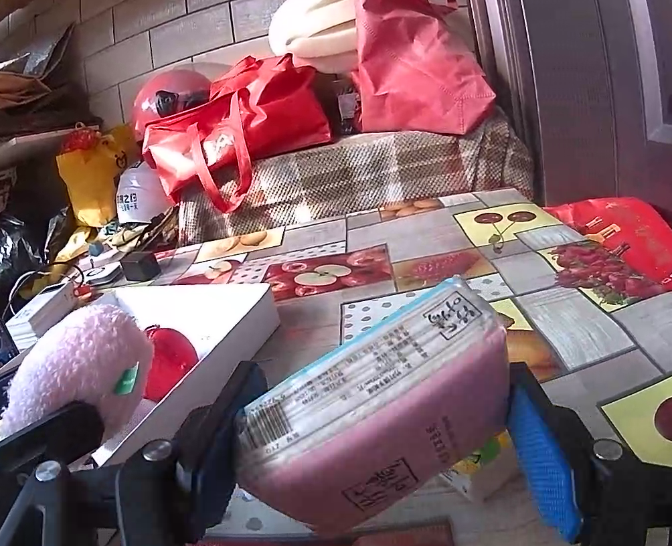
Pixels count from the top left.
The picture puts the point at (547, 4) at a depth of 59.4 cm.
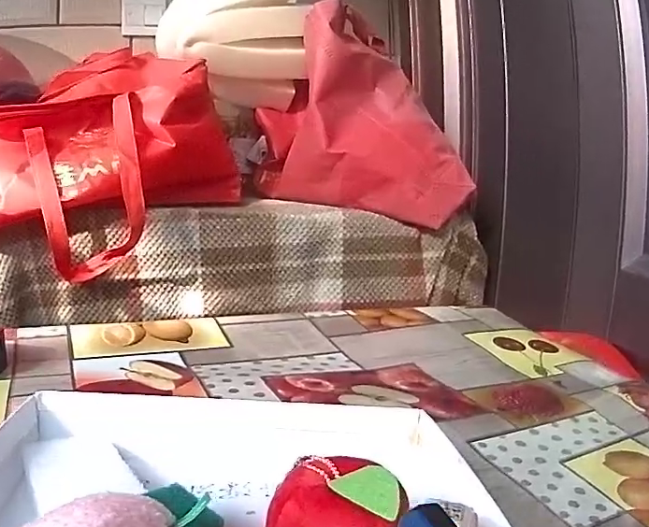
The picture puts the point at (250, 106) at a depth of 91.0 cm.
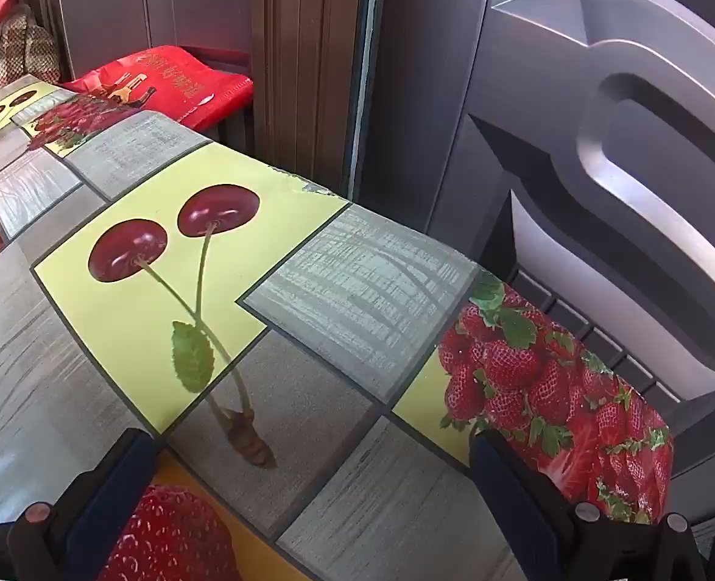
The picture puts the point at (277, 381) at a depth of 11.7 cm.
